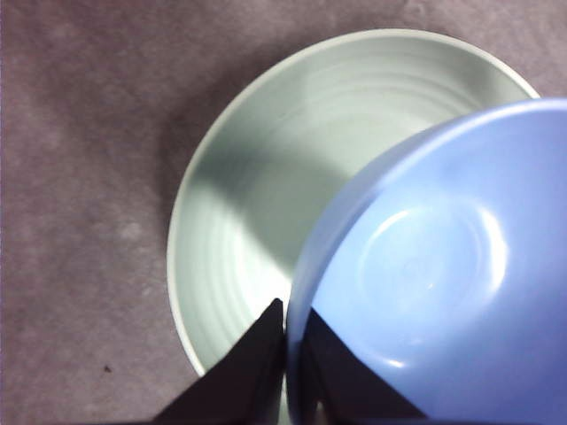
<question>Need the camera-distance difference: the spot at 265,242 minus the spot at 253,354.</question>
<answer>11.0 centimeters</answer>
<question>Find the depth of the plate at 258,204.</question>
<answer>19.6 centimeters</answer>
<question>If I'm looking through this camera, how far away is the spot at 310,304?</question>
<answer>9.8 centimeters</answer>
<question>What's the range from the camera to the spot at 258,96?</question>
<answer>17.0 centimeters</answer>
<question>How far would I have to move to get from the plate at 258,204 to the spot at 253,354 in a straight line?</question>
<answer>11.4 centimeters</answer>
<question>The spot at 533,35: less than 30 centimeters from camera?</question>
<answer>Yes</answer>
<question>Compute the depth of the spot at 266,86 in camera coordinates.</question>
<answer>16.9 centimeters</answer>
